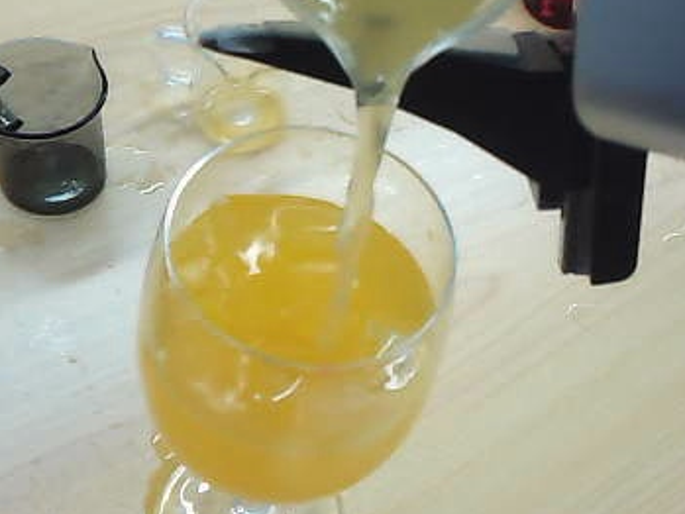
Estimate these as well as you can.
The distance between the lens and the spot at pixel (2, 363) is 37.8 centimeters.
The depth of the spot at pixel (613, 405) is 41.1 centimeters.
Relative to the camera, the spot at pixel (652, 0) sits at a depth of 9.9 centimeters.
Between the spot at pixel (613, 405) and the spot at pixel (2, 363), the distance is 27.1 centimeters.
